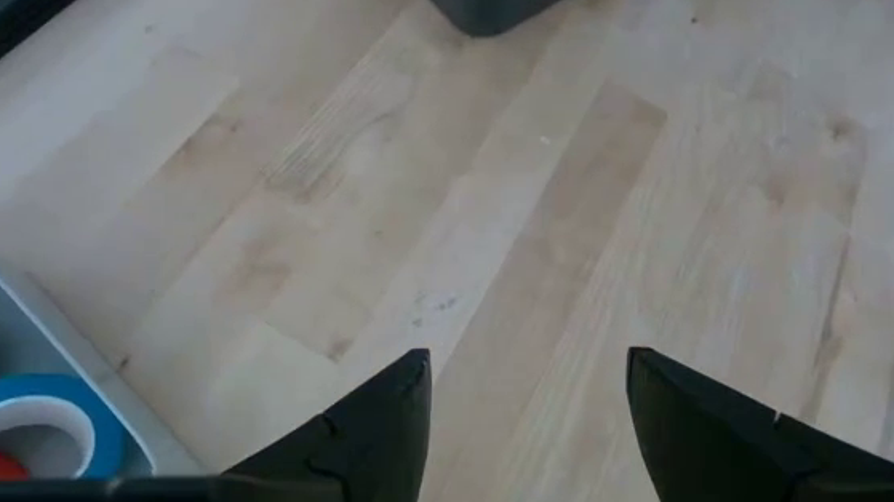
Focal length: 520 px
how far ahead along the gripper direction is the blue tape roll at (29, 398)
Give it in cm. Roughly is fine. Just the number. 7
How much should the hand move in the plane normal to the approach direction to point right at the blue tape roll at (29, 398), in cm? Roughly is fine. 19 left, then 6 down
